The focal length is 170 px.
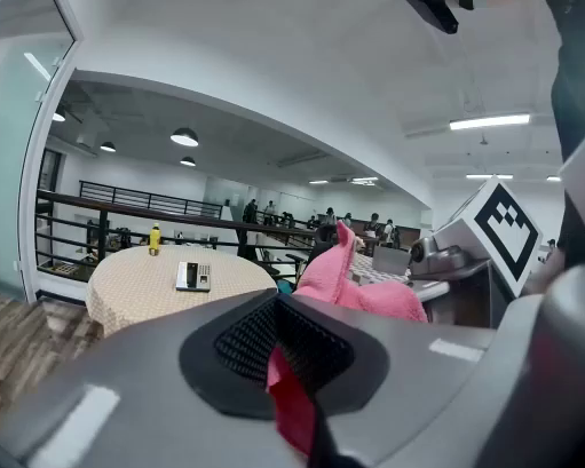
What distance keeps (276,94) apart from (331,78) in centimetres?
124.5

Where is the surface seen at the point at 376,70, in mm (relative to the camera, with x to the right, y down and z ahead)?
(1461, -2599, 1937)

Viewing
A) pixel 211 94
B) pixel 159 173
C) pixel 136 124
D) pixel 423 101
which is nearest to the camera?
pixel 211 94

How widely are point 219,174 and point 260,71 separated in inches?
227.17

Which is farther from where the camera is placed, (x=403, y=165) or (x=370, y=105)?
(x=403, y=165)

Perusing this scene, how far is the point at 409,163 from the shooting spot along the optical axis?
405.6 centimetres

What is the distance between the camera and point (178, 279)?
71.6cm

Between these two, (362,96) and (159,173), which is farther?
(159,173)

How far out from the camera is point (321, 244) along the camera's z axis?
1.337 meters

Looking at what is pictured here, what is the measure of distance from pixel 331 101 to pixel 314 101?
1.312 ft

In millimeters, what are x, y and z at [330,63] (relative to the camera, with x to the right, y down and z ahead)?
(680, -2672, 1938)

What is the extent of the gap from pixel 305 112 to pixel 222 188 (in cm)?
672.3

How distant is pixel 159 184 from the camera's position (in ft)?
18.415

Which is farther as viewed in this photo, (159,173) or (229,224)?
(159,173)

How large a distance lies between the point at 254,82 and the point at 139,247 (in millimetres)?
2040

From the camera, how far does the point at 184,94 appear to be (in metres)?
1.171

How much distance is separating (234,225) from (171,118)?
5101 millimetres

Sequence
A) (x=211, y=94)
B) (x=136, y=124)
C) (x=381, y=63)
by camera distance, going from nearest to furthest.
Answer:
(x=211, y=94), (x=381, y=63), (x=136, y=124)

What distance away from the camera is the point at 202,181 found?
670.5cm

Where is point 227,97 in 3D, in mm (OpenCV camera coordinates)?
(-650, -1374, 1339)

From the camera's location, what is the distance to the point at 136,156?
4.493 meters

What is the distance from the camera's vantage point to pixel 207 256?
4.024 ft

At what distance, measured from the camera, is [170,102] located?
3070mm
